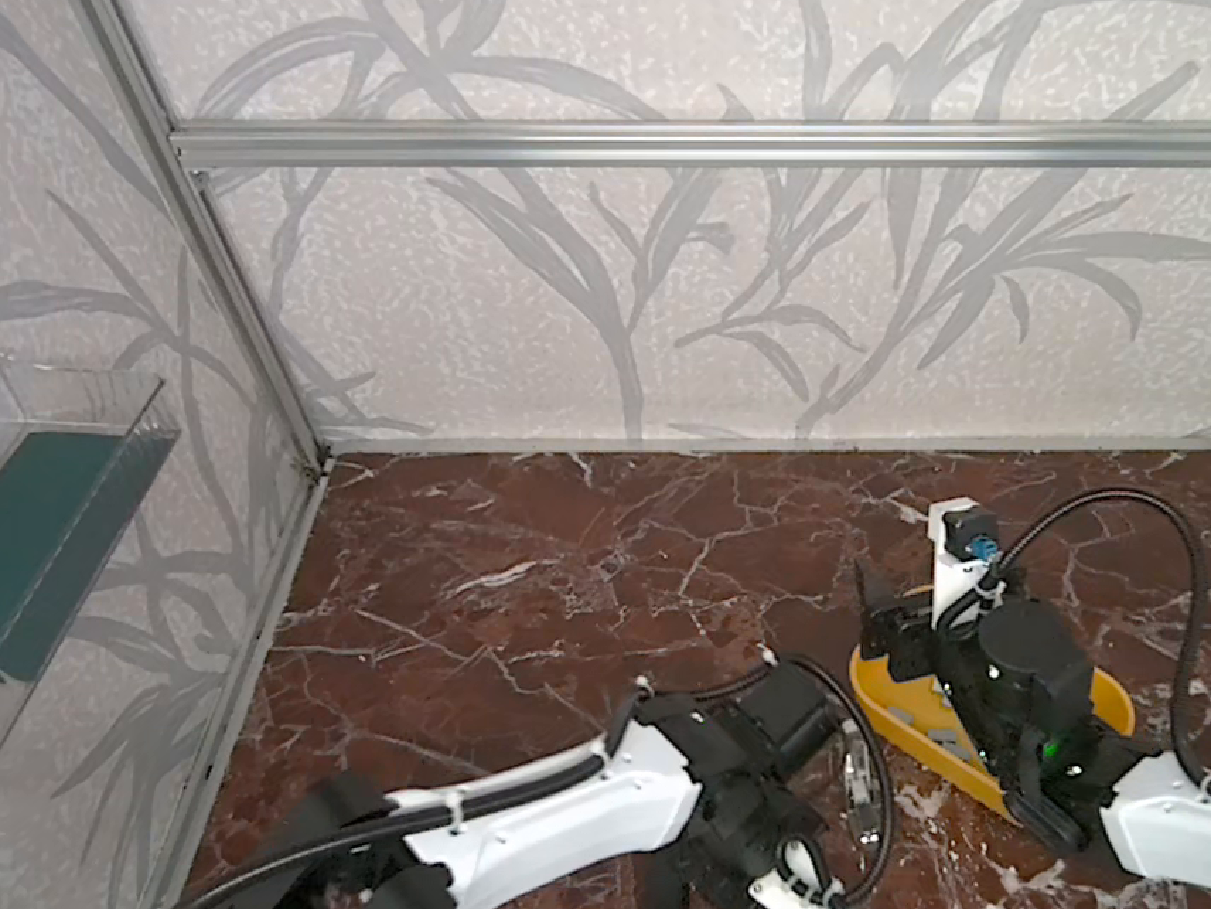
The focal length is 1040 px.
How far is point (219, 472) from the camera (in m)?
1.098
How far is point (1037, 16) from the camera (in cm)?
90.2
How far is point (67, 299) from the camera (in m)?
0.860
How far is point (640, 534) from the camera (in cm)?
115.6
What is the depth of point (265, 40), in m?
0.903
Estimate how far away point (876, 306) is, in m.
1.140
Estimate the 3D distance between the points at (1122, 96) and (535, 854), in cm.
84.2
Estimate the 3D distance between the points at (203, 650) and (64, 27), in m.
0.570
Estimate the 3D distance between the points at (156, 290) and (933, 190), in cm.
74.8
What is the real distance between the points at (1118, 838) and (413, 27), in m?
0.851
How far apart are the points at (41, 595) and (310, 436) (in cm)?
62.7
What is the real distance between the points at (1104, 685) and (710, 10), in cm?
69.3
